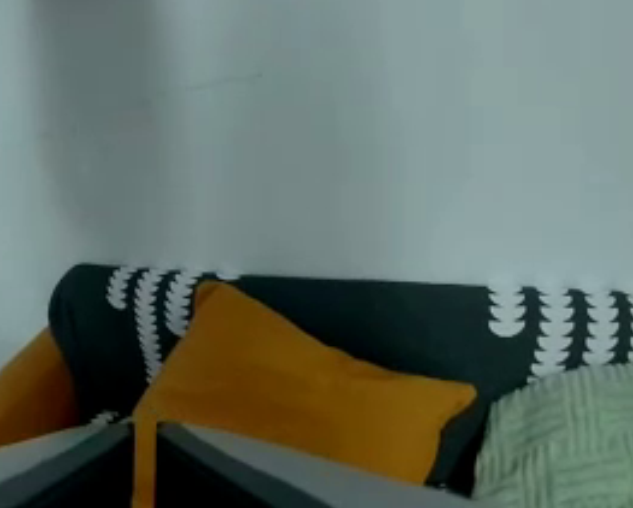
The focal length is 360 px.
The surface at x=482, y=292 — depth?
533mm
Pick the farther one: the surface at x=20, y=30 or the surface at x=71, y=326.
The surface at x=71, y=326
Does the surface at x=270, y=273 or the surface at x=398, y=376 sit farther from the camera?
The surface at x=270, y=273
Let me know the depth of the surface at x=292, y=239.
562mm
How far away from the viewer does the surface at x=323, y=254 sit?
567mm
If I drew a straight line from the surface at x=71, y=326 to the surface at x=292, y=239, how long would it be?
481mm
